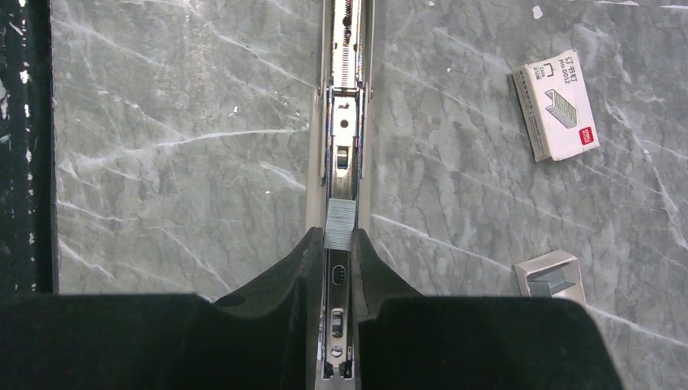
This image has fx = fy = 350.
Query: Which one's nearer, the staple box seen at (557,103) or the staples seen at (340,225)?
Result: staples
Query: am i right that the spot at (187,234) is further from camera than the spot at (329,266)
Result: yes
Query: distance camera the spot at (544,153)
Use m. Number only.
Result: 0.189
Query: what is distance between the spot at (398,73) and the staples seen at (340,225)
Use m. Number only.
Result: 0.092
